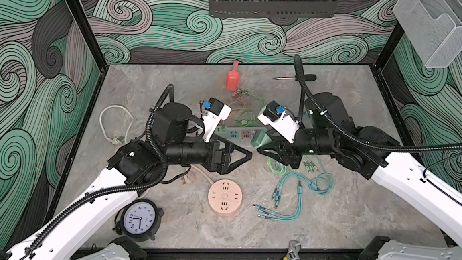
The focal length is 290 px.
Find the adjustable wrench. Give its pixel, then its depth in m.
(292, 255), 0.771 m
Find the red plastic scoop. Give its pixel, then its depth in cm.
(234, 77), 118.0 cm
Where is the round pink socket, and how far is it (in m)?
(225, 197), 0.855 m
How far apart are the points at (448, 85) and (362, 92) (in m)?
0.296
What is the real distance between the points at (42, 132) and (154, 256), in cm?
49.7
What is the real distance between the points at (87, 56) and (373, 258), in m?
1.142
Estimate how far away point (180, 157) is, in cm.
58.2
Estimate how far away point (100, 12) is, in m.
1.082
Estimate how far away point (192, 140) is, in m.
0.604
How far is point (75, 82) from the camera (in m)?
1.078
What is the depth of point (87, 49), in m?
1.159
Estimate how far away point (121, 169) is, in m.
0.497
